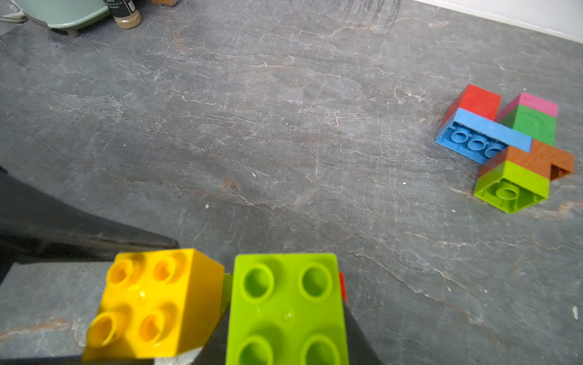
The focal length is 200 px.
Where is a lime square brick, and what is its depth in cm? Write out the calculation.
Position in the image: (286, 325)
Endpoints: (230, 309), (342, 309)
Size in pixels = 342 - 230 = 112 px
True size ~ 3.1 cm
Distance = focal length * true size / size in pixels = 200 * 3.1 / 112 = 5.5 cm
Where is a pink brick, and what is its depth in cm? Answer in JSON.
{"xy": [525, 99], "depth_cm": 20.6}
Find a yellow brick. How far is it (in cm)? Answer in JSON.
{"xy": [158, 312], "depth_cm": 6.7}
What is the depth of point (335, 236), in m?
0.180
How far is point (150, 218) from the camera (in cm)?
19.0
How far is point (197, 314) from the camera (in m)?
0.077
